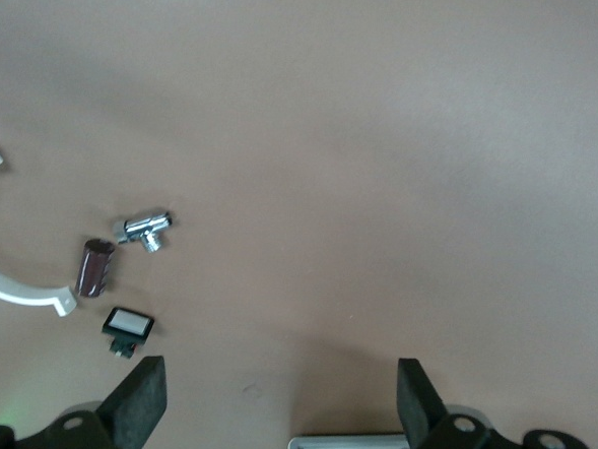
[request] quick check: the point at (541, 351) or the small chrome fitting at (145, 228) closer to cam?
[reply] The small chrome fitting at (145, 228).
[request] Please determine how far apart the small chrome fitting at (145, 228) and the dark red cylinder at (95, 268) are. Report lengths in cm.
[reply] ~7.4 cm.
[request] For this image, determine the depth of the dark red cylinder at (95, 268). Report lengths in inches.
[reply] ~16.7 in.
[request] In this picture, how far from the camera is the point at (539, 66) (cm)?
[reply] ~37.6 cm.
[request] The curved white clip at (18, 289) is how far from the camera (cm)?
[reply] ~44.9 cm.
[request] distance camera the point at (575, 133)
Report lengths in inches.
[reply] ~15.9 in.
